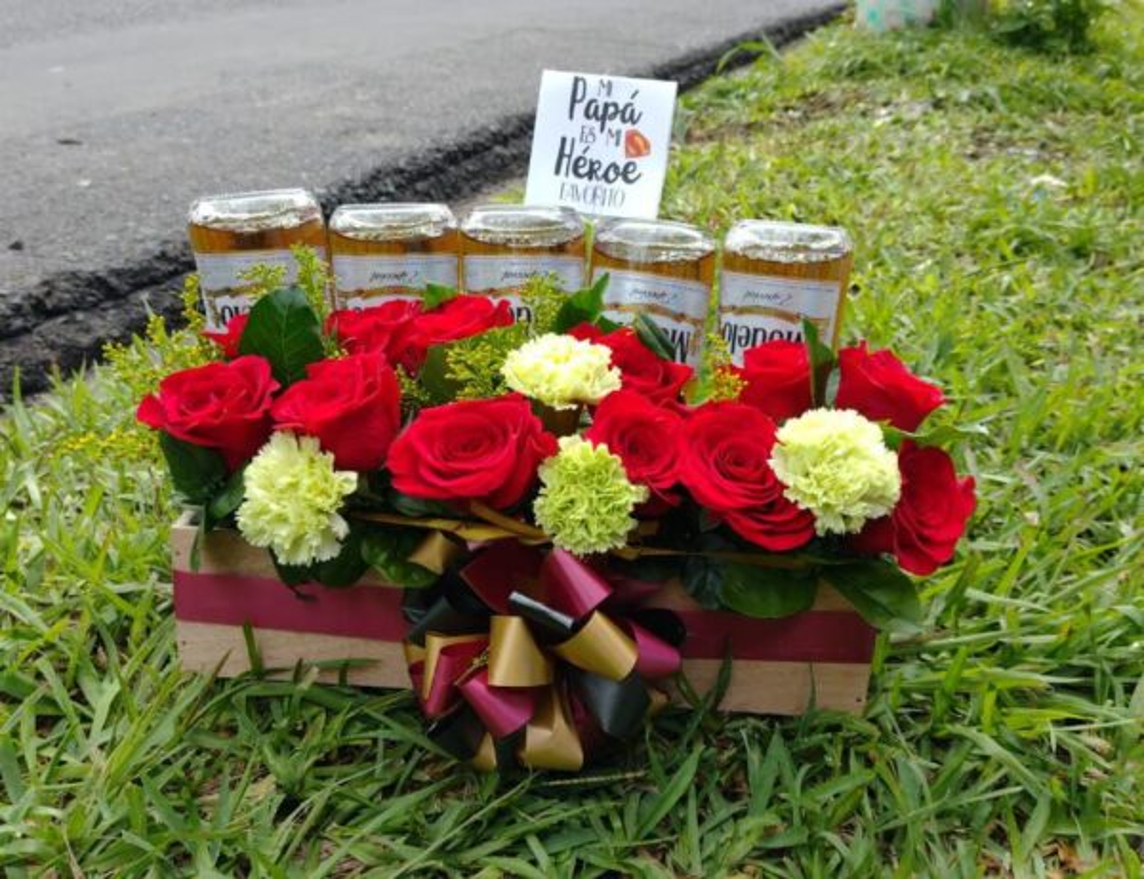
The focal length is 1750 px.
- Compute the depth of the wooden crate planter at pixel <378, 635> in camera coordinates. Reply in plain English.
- Estimated at 85.0 centimeters.
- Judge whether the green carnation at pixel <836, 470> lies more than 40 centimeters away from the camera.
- yes
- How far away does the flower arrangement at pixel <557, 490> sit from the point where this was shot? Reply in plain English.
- It's about 77.0 centimeters away.
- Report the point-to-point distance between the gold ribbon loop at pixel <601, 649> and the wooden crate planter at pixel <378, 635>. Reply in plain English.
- Looks like 12.9 centimeters.
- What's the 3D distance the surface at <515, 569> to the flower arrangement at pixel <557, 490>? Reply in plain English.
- Roughly 5.3 centimeters.
